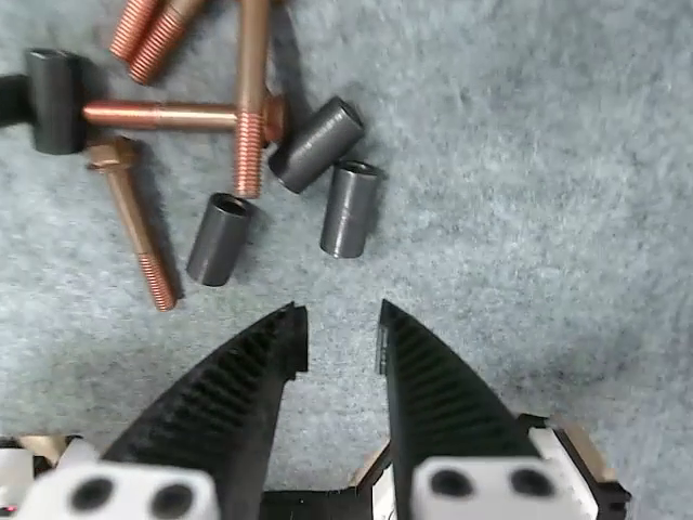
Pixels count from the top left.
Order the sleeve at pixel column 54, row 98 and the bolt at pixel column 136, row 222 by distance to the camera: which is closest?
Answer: Between the sleeve at pixel column 54, row 98 and the bolt at pixel column 136, row 222, the one closer to the camera is the sleeve.
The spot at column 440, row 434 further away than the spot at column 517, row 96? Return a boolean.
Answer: false
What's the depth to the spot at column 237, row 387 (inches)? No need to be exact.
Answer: Looking through the camera, the spot at column 237, row 387 is about 4 inches away.
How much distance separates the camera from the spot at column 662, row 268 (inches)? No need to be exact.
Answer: The camera is separated from the spot at column 662, row 268 by 8 inches.
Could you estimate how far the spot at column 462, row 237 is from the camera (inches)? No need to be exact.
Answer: Seen from the camera, the spot at column 462, row 237 lies at a depth of 8 inches.
